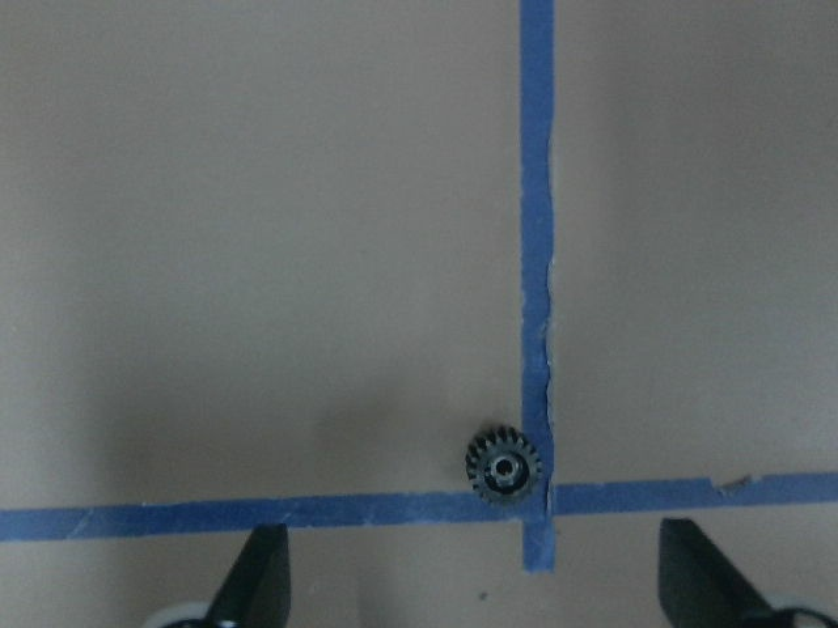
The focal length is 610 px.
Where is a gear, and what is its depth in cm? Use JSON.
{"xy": [502, 461], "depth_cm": 18.3}
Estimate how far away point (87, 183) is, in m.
0.175
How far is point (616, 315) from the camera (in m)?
0.184
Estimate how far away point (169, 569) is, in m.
0.187
